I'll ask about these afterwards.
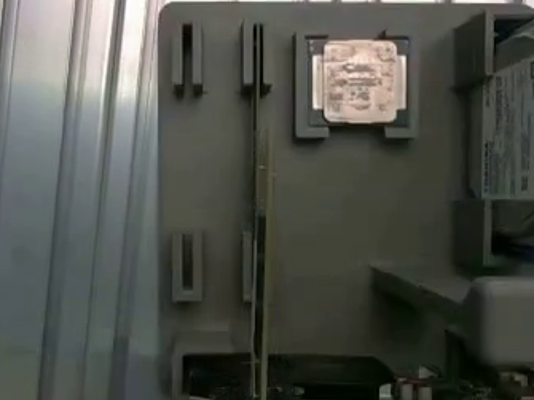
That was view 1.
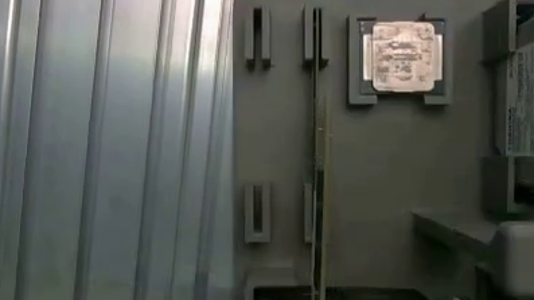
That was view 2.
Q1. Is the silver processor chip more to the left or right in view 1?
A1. Right

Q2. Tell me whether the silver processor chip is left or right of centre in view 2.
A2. Right

